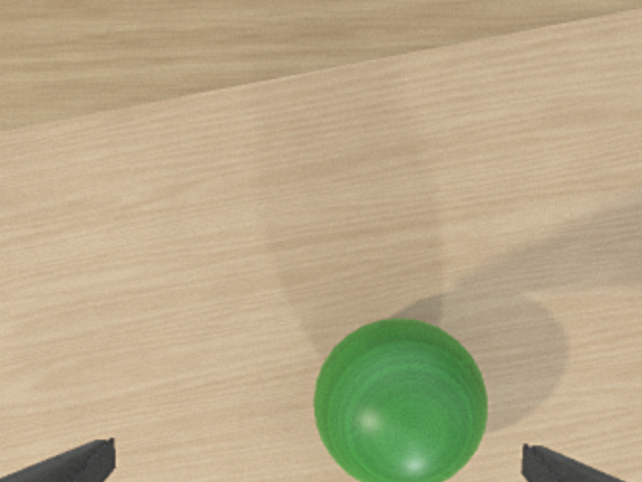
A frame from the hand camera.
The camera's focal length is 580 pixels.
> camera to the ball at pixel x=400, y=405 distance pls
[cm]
18.7 centimeters
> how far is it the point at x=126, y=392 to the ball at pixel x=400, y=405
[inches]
5.2 inches
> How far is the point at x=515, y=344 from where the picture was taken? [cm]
25.3 centimeters
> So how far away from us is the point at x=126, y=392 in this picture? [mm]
252 millimeters
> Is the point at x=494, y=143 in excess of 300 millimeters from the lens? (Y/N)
N
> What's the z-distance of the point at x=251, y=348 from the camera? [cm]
25.2 centimeters
